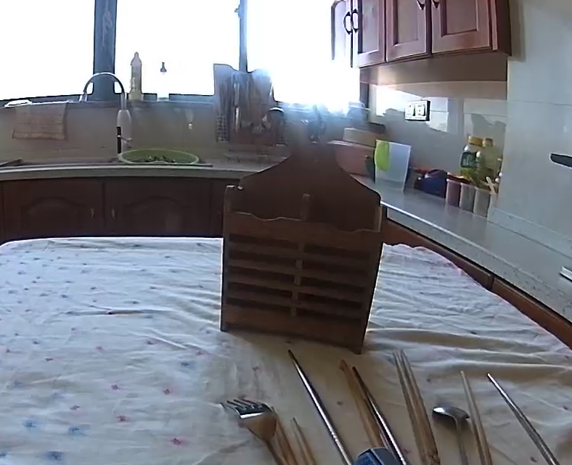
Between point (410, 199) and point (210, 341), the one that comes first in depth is point (210, 341).
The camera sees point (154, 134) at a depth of one hundred eighty-six centimetres.
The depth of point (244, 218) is forty centimetres.
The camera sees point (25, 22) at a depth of one hundred seventy-six centimetres.
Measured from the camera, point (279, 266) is forty centimetres away.
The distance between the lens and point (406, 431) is thirty centimetres.
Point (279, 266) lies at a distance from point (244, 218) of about five centimetres.
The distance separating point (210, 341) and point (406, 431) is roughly nineteen centimetres.
